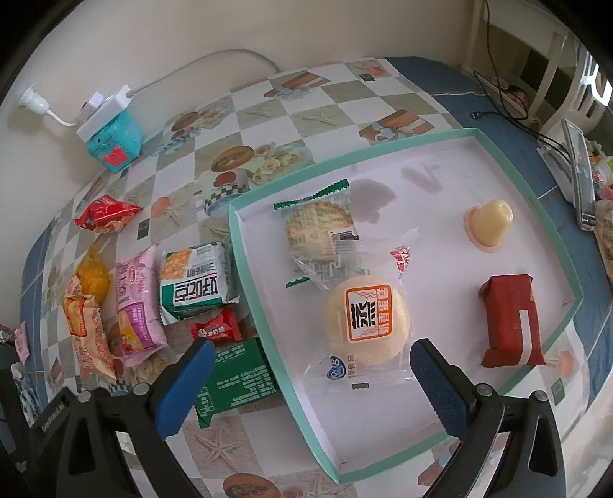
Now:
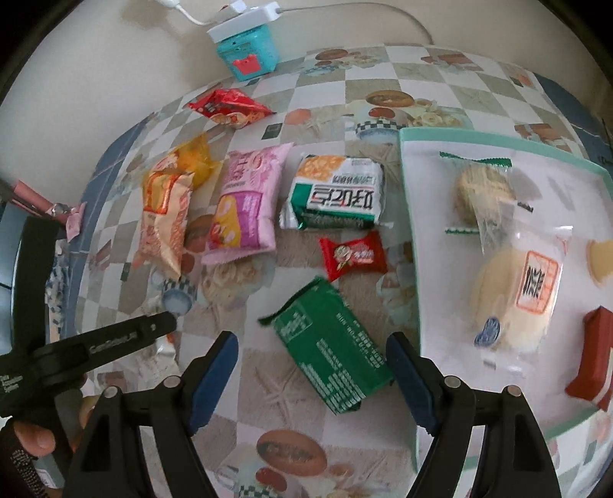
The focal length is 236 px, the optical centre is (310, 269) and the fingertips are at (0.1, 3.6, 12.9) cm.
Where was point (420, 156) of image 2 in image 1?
[259, 214]
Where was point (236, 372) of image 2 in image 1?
[184, 442]
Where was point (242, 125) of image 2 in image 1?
[120, 228]
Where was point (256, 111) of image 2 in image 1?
[127, 213]
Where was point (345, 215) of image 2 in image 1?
[201, 304]
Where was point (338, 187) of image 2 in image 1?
[191, 281]
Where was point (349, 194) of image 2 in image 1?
[199, 284]
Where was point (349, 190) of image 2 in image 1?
[199, 281]
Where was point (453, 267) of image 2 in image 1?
[303, 313]
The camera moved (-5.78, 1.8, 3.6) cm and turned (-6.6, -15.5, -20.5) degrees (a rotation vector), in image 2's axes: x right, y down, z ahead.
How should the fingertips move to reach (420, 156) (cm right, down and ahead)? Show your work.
Same point in image 1: (259, 214)
Lens distortion: too large to triangulate
Depth ≈ 15.9 cm
Right of the camera ≈ 8.8 cm
Down from the camera ≈ -9.2 cm
Offset = (right, down, depth) − fingertips = (8.8, -9.2, 15.9) − (0.1, 3.6, 12.9) = (8.7, -12.8, 3.0) cm
Between the fingers? no
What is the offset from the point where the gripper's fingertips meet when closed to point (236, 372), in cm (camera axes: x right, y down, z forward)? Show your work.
Same point in image 1: (184, 442)
Lens distortion: too large to triangulate
Depth ≈ 15.7 cm
Right of the camera ≈ -5.5 cm
Down from the camera ≈ 7.6 cm
Offset = (right, down, depth) − fingertips = (-5.5, 7.6, 15.7) − (0.1, 3.6, 12.9) = (-5.6, 4.0, 2.8) cm
Between the fingers? no
